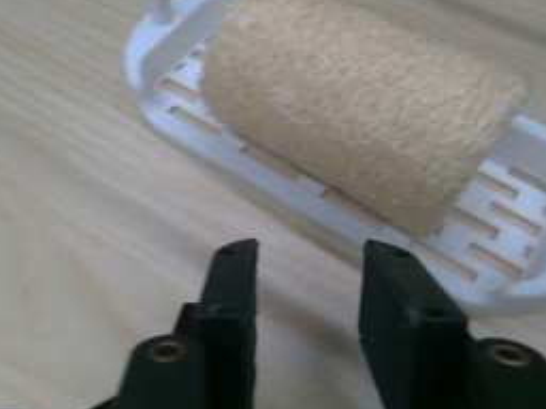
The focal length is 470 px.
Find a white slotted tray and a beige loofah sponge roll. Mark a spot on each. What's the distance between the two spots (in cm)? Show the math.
White slotted tray: pixel (508, 258), depth ≈ 14.3 cm
Beige loofah sponge roll: pixel (382, 107), depth ≈ 11.6 cm
Gap in the image plane ≈ 6.0 cm
Depth gap = 14.3 - 11.6 = 2.7 cm
Straight-line distance = √(gap in the image plane² + depth gap²) = √(6.0² + 2.7²) = 6.6 cm
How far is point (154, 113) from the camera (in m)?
0.161
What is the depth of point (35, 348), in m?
0.131
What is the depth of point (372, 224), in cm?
14.7
